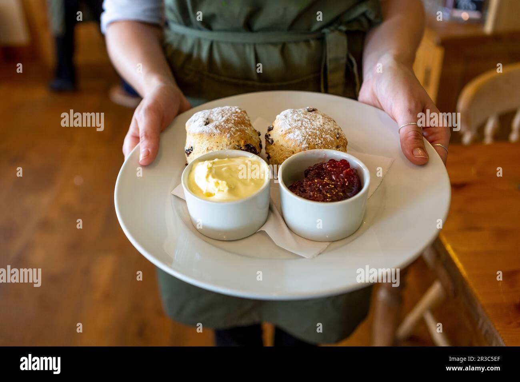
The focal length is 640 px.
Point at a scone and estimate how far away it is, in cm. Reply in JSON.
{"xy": [301, 134], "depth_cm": 58.7}
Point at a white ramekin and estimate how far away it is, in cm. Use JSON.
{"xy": [321, 211], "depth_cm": 52.7}
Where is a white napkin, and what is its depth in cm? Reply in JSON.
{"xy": [279, 223], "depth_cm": 56.0}
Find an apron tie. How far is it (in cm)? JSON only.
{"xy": [331, 50], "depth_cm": 68.0}
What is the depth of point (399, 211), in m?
0.549
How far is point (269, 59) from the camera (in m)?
0.679
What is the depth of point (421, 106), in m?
0.613
